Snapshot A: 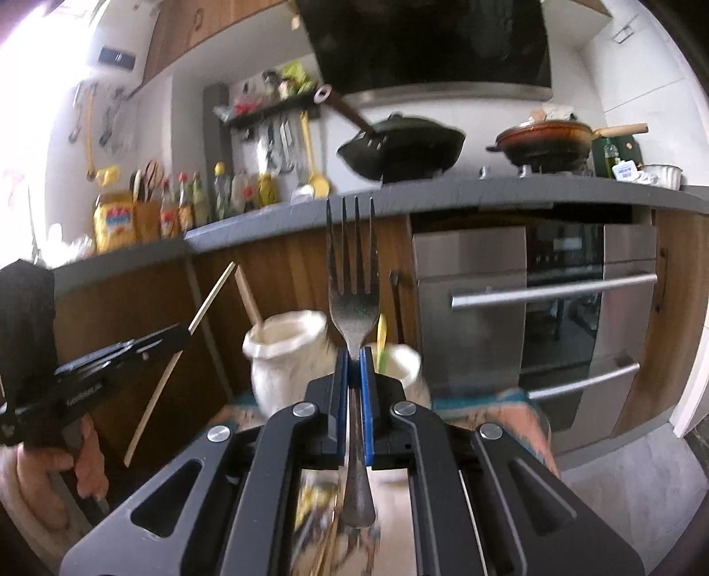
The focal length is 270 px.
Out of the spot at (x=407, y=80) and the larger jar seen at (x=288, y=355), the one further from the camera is the spot at (x=407, y=80).
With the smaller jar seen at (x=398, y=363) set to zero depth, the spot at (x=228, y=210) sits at 59.1 centimeters.
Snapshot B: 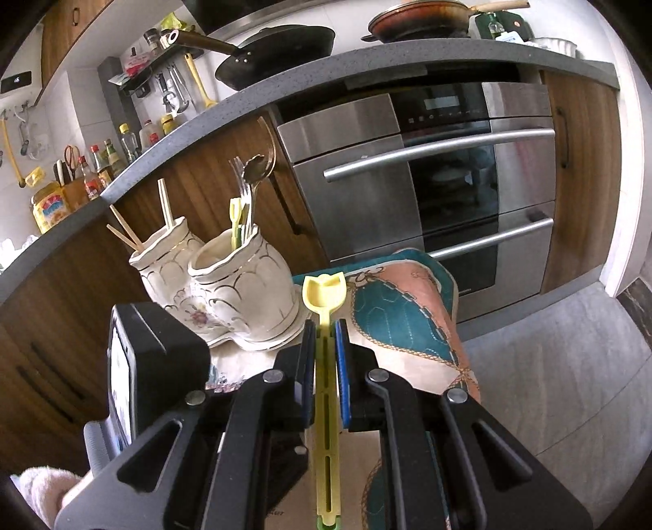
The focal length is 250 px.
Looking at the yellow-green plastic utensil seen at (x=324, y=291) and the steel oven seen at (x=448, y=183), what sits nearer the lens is the yellow-green plastic utensil.
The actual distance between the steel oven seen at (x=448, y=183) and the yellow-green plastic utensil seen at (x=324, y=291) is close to 40.7 centimeters.
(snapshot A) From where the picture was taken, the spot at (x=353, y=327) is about 12.8 centimeters away.
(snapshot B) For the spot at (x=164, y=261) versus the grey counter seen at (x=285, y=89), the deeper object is the grey counter seen at (x=285, y=89).
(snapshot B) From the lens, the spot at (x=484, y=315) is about 61.5 centimeters away.
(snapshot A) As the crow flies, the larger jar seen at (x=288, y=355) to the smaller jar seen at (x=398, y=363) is 10.0 centimeters.
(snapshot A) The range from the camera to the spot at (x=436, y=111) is 83.5 centimeters.
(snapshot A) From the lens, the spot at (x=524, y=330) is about 43.2 centimeters away.
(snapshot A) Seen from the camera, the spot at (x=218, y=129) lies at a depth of 92.5 centimeters.
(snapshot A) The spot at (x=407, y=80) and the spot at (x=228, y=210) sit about 78.7 centimeters from each other.
